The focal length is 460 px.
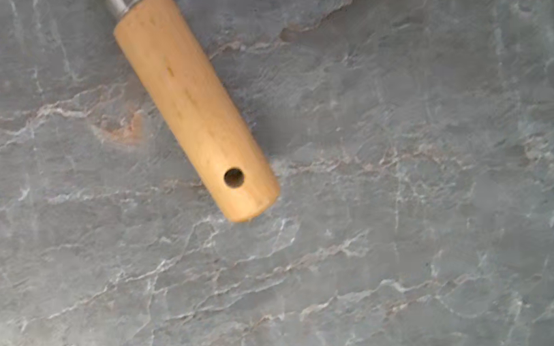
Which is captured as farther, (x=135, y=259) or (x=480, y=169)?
(x=480, y=169)

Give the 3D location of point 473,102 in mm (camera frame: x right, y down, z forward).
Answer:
(73, -24, 223)

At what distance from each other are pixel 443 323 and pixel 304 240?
0.255 feet

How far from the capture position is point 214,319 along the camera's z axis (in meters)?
0.196

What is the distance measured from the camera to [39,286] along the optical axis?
0.167 metres

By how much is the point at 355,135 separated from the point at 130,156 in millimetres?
91

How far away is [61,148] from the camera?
165mm

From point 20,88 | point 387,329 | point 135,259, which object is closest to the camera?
point 20,88

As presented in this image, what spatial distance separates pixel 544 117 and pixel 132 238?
0.175 metres

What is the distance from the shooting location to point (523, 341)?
0.824 feet

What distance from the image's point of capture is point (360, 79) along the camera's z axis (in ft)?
0.673

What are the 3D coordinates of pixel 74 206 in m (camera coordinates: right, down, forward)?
(-0.079, 0.012, 0.169)

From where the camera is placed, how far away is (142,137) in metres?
0.176

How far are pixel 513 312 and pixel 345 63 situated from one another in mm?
135

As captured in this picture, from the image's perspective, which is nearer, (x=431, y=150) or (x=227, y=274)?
(x=227, y=274)

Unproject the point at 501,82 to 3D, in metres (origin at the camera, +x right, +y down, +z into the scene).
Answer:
(0.083, -0.031, 0.226)

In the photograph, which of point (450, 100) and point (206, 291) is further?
point (450, 100)

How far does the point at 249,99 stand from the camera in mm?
190

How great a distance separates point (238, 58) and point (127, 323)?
0.110 meters

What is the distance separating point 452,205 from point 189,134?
0.123 meters

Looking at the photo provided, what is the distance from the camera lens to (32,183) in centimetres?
16.2

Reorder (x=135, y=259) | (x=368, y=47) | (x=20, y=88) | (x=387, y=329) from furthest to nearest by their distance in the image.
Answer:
(x=387, y=329)
(x=368, y=47)
(x=135, y=259)
(x=20, y=88)

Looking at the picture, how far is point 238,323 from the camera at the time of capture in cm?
20.0
